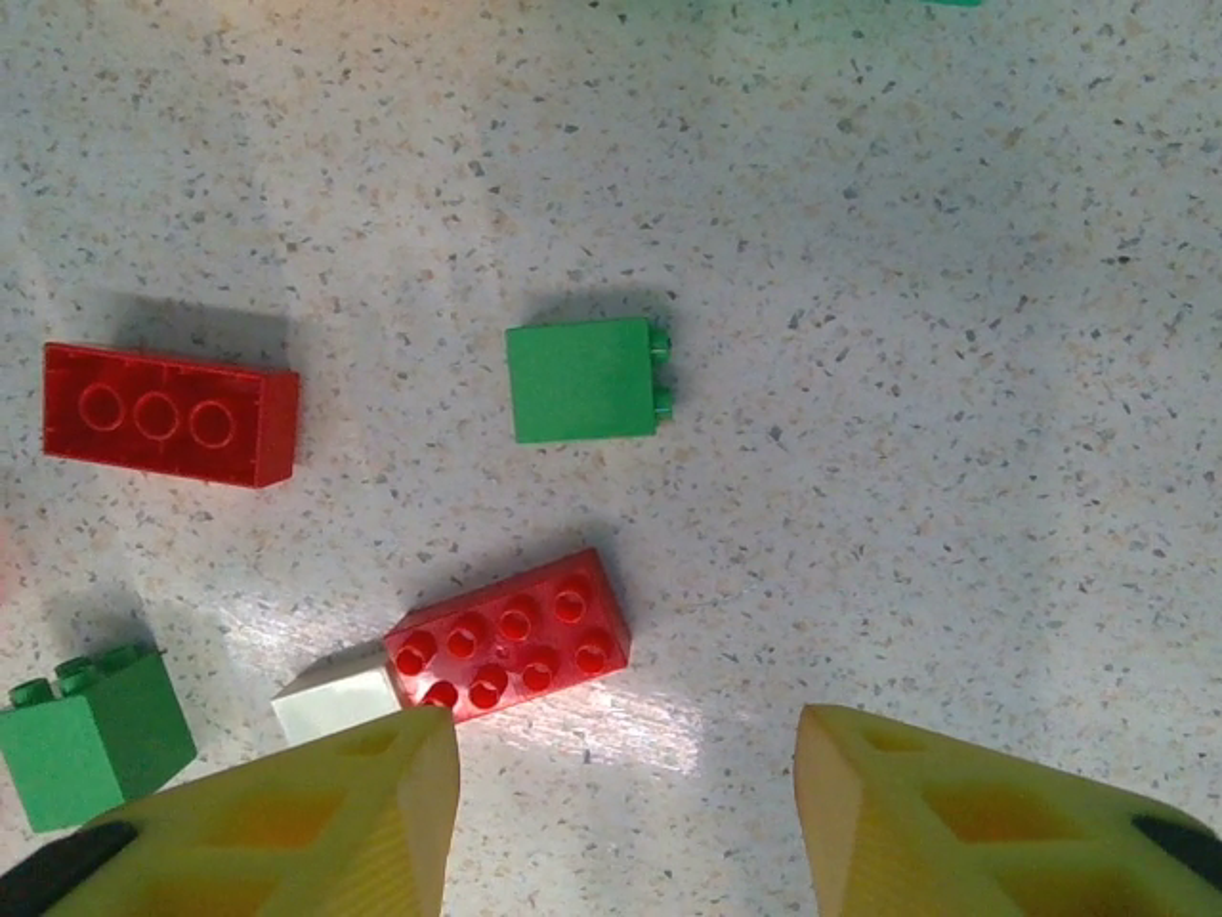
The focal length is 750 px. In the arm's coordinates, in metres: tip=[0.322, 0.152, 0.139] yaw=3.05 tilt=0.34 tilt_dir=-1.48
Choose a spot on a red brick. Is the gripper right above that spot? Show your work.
Red brick: pixel (506, 640)
Spot straight below the gripper: (651, 531)
Gap right in the image ≈ -0.041 m
Gap up in the image ≈ -0.028 m
Image right, in the arm's axes = (cos(yaw), sin(yaw)) = (cos(3.05), sin(3.05)) = (-0.996, 0.091)
Image up, in the arm's axes = (-sin(yaw), cos(yaw)) = (-0.091, -0.996)
Move = gap right × image right + gap up × image up = -0.041 × (-0.996, 0.091) + (-0.028) × (-0.091, -0.996) = (0.043, 0.024) m
New position = tip + move = (0.322, 0.152) + (0.043, 0.024) = (0.365, 0.176) m
Distance to move = √(0.043² + 0.024²) = 0.049 m
Lined up (within 0.02 m)? 0.049 ≥ 0.02, so no
